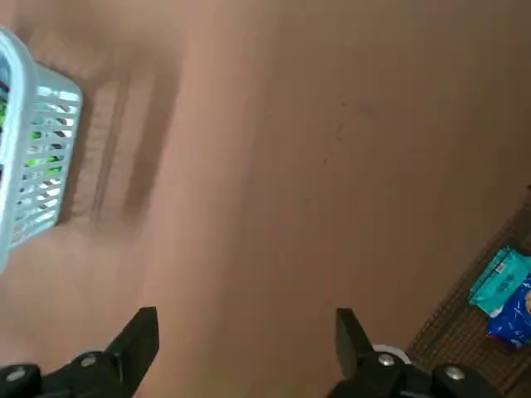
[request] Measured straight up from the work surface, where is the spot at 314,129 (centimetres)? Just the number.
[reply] 0.0
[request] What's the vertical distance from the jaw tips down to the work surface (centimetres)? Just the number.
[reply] 40.0
